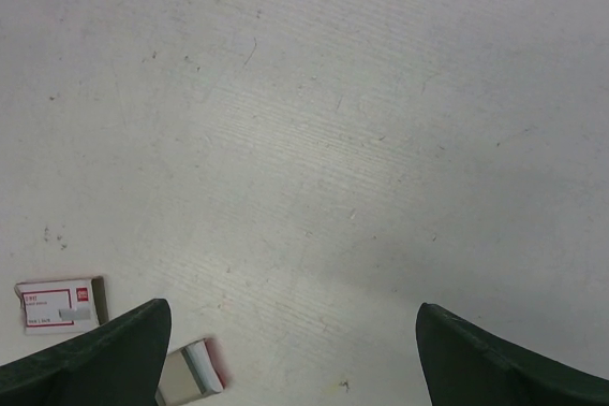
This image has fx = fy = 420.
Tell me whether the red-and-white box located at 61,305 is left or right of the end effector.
left
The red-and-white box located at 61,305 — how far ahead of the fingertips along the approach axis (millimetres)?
88
